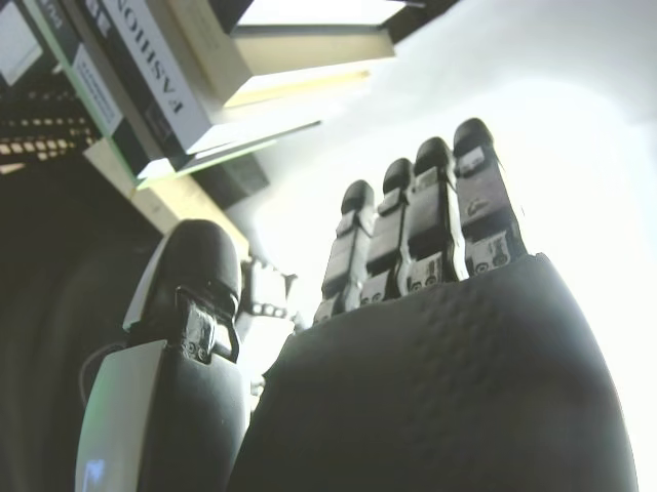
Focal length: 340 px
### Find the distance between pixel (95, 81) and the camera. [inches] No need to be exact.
8 inches

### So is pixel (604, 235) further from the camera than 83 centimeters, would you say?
no

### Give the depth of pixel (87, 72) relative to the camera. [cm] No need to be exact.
20 centimeters

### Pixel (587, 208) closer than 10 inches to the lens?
no

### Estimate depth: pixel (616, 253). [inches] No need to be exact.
14 inches

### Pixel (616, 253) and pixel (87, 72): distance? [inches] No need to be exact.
19 inches

